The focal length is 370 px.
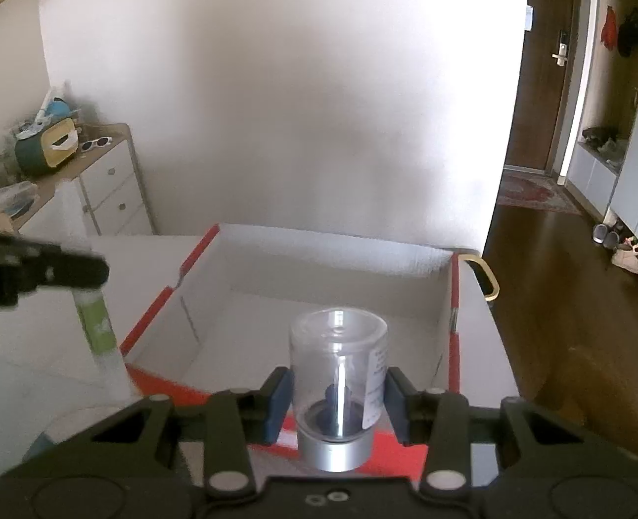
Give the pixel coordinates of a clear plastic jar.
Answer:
(338,372)

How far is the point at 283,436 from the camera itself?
0.257 m

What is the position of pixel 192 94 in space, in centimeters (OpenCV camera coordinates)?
(-39.1, -51.1, 101.0)

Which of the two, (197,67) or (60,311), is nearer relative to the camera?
(60,311)

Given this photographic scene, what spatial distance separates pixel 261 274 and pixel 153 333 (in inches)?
6.40

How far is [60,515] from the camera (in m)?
0.039

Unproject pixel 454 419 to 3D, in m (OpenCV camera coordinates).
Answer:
(0.034, 0.040, 0.083)

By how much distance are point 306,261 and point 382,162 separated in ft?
2.574

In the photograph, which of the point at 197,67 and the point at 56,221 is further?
the point at 197,67

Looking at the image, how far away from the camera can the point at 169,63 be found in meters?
0.949

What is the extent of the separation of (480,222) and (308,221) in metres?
0.598

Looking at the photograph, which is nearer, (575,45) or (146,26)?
(146,26)

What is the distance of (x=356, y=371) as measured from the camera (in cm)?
12.3

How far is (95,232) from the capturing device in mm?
957

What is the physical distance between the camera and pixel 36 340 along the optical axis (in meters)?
0.409

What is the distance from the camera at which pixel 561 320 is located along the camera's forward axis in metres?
1.327

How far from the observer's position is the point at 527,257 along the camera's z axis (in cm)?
167.3

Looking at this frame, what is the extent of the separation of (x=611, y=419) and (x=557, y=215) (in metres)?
2.156
